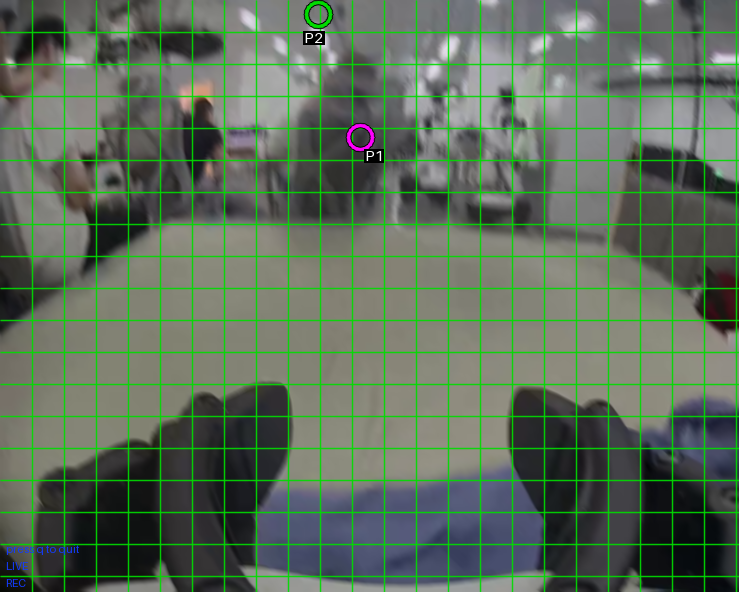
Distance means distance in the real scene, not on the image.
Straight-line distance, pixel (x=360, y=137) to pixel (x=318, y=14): 748.0 cm.
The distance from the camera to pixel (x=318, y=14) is 473.5 cm.
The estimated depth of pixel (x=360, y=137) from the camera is 95.4 cm.
